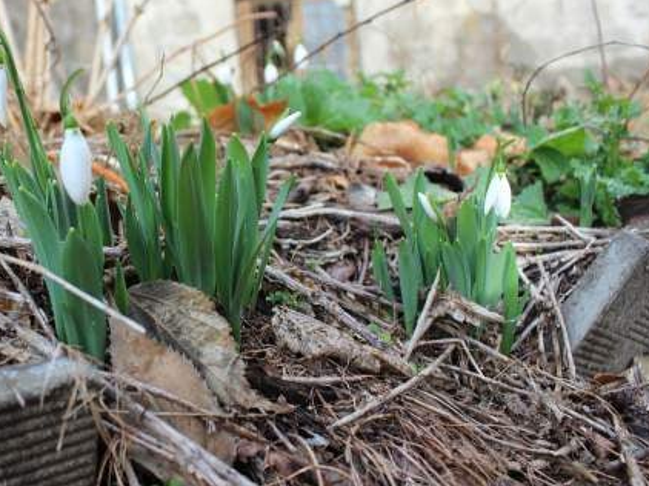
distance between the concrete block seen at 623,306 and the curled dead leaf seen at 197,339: 25.6 cm
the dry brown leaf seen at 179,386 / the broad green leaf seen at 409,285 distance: 15.6 cm
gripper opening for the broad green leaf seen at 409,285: 1.0 cm
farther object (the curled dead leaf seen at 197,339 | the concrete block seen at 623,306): the concrete block
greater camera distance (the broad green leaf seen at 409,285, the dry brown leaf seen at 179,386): the broad green leaf
